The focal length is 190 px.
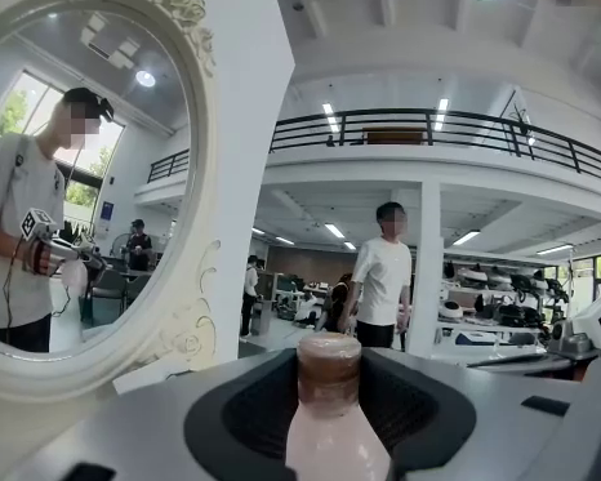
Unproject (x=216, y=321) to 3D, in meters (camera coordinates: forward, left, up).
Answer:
(0.435, 0.208, -0.193)

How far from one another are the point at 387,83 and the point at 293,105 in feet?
7.203

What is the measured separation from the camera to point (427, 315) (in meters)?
1.663

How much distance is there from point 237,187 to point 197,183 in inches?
5.33

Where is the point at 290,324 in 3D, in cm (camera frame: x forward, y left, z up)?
(430.7, 25.3, -195.4)

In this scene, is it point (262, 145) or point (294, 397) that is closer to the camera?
point (294, 397)

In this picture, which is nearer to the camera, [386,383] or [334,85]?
[386,383]

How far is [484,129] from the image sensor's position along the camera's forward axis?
6.369ft

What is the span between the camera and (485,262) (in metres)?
1.829

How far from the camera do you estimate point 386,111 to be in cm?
239.4

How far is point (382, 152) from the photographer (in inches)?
82.31

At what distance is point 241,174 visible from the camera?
0.503 metres

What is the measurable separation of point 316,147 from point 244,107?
2.228 m

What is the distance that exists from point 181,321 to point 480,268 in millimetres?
2855

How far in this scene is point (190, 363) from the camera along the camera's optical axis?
332mm

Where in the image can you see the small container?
[334, 444]

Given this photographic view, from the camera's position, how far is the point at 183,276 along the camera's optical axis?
34.2cm

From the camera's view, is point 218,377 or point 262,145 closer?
point 218,377
